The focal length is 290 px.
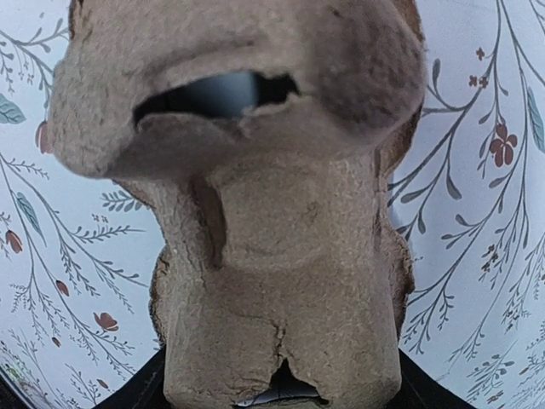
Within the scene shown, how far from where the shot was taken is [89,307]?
10.4 centimetres

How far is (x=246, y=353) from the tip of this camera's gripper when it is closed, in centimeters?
3.4

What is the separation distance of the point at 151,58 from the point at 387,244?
7.8cm

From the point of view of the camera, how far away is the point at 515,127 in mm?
81

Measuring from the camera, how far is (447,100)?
7.8cm

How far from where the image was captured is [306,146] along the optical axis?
62 millimetres

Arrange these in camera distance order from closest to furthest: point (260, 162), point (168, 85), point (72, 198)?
point (168, 85) < point (260, 162) < point (72, 198)

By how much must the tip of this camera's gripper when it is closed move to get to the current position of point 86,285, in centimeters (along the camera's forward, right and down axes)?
(0.7, -7.9, -1.8)

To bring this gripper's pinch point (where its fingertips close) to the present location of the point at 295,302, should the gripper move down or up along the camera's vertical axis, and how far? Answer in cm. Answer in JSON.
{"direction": "up", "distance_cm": 2.8}

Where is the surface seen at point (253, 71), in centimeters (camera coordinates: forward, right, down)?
(4.4, -0.3, -2.2)

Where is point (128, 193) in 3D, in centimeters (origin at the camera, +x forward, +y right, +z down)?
(8.7, -4.8, -0.3)

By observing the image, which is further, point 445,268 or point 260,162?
point 445,268

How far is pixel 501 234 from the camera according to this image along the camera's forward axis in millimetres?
96

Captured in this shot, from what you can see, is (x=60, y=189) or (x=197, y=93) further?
(x=60, y=189)

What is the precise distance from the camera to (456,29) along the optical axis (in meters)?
0.07

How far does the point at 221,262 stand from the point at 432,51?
0.09m

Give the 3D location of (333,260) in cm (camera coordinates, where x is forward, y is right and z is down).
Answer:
(7.0, 1.5, 1.4)

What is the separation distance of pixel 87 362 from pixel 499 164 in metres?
0.21

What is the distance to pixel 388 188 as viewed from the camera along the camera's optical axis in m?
0.09

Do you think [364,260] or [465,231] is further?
[465,231]

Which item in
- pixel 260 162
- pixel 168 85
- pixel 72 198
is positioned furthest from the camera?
pixel 72 198

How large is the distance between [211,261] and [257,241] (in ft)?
0.04

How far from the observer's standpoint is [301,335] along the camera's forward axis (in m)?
0.06

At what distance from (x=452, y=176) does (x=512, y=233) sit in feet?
0.16

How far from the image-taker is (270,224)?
0.07 meters

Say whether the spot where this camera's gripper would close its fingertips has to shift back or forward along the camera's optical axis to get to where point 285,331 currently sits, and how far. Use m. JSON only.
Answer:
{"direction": "back", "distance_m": 0.028}

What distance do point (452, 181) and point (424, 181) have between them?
12 mm
